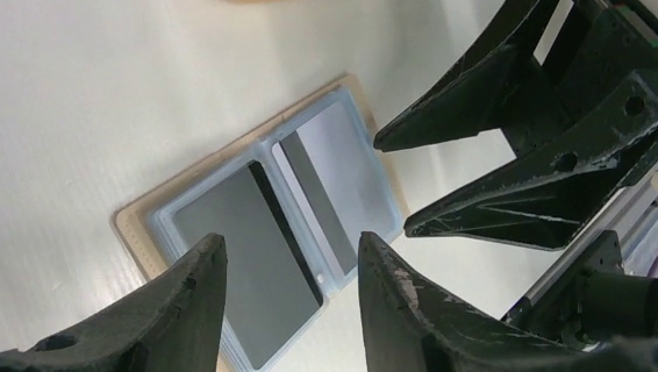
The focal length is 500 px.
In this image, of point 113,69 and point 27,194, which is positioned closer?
point 27,194

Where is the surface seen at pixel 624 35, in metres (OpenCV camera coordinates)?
(0.118, -0.060, 0.206)

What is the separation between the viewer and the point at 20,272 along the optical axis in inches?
7.19

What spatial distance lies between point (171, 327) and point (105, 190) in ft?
0.469

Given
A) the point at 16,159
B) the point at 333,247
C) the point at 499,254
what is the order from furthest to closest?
1. the point at 499,254
2. the point at 333,247
3. the point at 16,159

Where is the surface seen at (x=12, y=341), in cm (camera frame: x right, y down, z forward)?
(-11.9, 5.8, 18.0)

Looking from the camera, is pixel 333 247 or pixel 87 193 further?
pixel 333 247

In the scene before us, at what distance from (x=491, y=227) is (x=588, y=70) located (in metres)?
0.085

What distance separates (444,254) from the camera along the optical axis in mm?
359

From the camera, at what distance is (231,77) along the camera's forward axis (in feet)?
0.809

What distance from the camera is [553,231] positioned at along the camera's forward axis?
25.5 cm

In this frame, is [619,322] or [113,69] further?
[619,322]

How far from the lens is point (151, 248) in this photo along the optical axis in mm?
213

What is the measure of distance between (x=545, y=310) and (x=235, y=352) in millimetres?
308

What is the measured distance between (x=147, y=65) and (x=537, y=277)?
1.214ft

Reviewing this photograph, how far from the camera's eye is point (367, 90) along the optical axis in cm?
31.1

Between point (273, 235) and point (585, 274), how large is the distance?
34.7cm

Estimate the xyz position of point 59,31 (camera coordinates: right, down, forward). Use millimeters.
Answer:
(-109, -62, 194)

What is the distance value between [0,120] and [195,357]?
0.456 ft

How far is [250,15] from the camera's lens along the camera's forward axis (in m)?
0.255

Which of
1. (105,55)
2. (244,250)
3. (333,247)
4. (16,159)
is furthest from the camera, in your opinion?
(333,247)

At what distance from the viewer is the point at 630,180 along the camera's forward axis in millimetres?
216

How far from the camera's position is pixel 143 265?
21.1 centimetres
